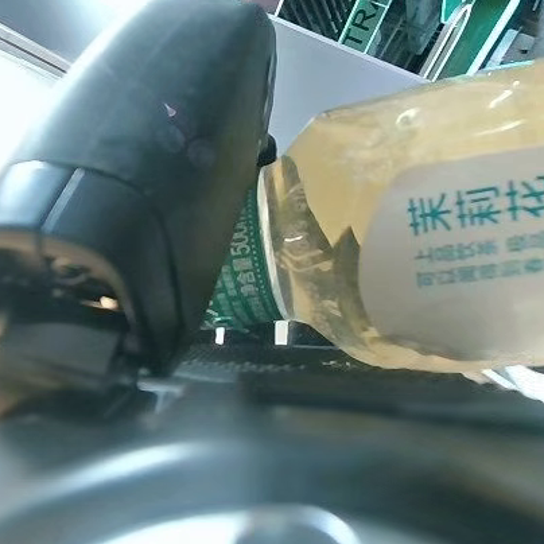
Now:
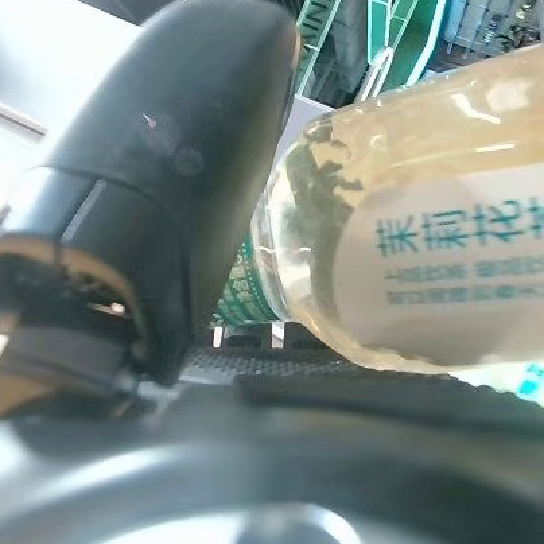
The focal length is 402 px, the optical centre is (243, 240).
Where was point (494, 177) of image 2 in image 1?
moved
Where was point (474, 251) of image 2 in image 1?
moved
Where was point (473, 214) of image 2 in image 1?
moved
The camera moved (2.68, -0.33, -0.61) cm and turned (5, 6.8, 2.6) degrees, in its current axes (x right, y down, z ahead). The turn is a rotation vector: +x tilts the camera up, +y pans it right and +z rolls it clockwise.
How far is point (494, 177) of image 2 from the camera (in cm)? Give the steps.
In image 1: it moved, so can't triangulate
Depth by eye ~ 7.5 cm
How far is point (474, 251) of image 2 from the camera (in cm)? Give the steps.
In image 1: it moved, so can't triangulate
Depth by eye ~ 7.7 cm
